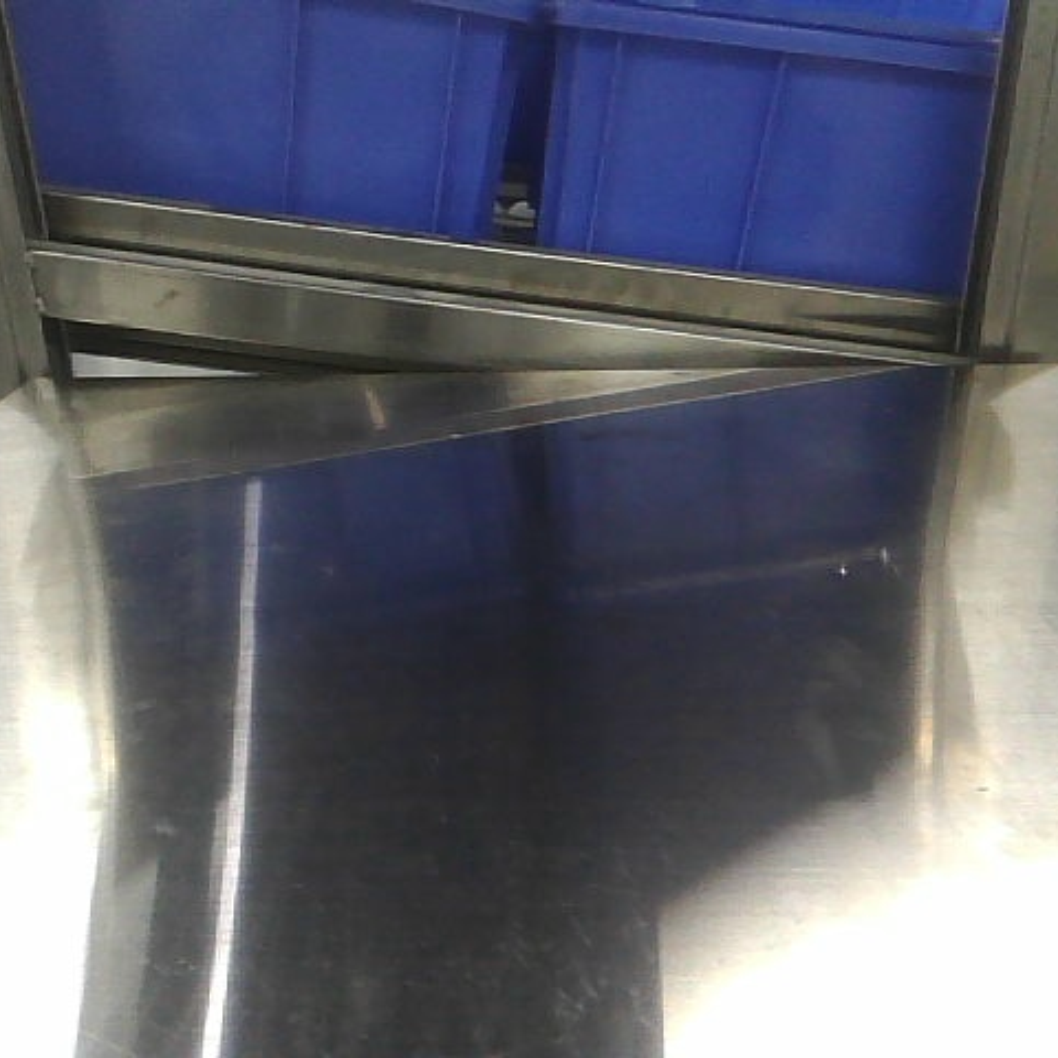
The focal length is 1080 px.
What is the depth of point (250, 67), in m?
0.696
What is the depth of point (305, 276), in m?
0.684
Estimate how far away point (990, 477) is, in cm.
69.1
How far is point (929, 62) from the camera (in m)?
0.660
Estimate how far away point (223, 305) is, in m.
0.648
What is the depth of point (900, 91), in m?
0.675
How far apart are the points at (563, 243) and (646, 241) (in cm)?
5.5
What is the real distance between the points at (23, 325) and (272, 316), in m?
0.151
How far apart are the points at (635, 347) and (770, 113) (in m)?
0.174
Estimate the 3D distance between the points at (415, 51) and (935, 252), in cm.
36.4
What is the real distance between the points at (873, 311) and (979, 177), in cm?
9.8
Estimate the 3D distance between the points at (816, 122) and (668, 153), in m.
0.094
